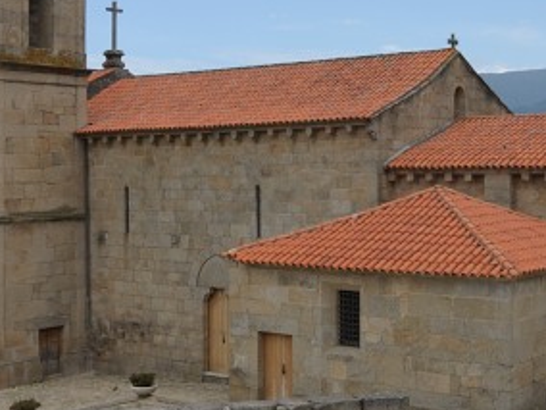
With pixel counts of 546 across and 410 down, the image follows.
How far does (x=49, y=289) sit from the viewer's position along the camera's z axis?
2514 centimetres

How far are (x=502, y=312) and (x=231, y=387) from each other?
569cm

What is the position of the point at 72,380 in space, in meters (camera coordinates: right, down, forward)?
(-4.91, 4.28, 25.23)

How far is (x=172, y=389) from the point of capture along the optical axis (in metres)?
23.1

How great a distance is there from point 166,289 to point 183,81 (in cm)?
584

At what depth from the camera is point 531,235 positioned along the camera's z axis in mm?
17572

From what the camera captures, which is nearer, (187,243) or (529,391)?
(529,391)

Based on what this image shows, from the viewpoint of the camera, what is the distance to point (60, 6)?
25.3 meters

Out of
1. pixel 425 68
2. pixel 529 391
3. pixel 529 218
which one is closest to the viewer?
pixel 529 391

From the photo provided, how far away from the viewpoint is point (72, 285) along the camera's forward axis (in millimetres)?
25725

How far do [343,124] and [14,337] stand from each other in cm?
954

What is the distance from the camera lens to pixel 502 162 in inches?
793

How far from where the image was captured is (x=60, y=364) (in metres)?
25.6

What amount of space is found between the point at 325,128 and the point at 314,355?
584 cm

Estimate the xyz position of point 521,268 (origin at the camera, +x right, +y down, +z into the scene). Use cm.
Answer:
(388, 99, 1550)

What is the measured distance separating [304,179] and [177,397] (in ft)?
17.9

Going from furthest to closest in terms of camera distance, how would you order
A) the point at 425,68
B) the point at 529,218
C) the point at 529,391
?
the point at 425,68 → the point at 529,218 → the point at 529,391

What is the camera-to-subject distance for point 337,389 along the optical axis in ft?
56.1

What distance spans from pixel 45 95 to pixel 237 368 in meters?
9.88

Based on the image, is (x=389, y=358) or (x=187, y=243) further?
(x=187, y=243)

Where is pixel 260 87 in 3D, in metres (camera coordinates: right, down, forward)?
(-0.30, -2.90, 24.75)

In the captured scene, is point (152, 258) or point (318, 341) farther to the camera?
point (152, 258)

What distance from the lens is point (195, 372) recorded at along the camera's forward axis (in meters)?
23.9
